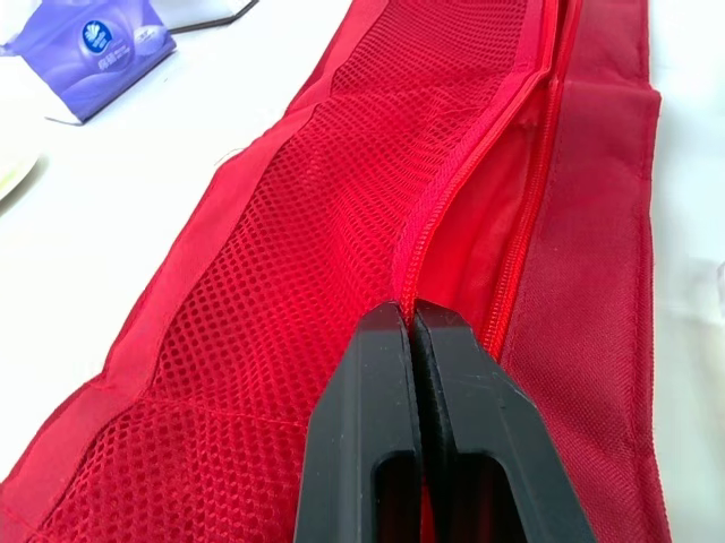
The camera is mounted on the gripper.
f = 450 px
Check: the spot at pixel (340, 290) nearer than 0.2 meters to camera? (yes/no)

Yes

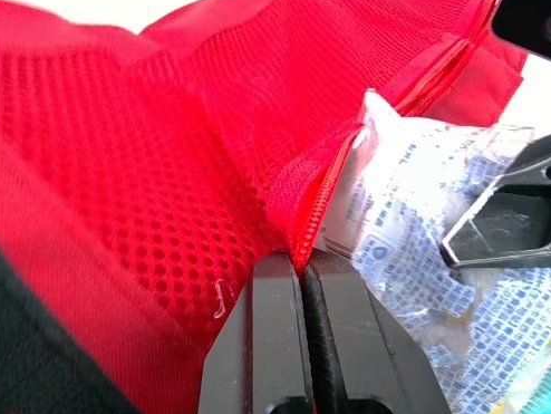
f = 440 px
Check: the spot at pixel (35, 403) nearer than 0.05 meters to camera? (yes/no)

No

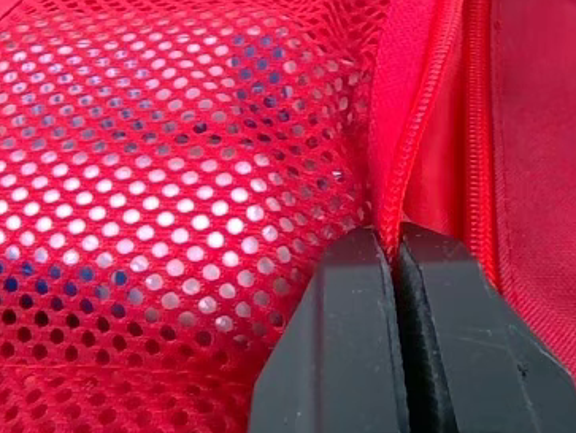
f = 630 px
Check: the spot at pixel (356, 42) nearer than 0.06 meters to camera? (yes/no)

No

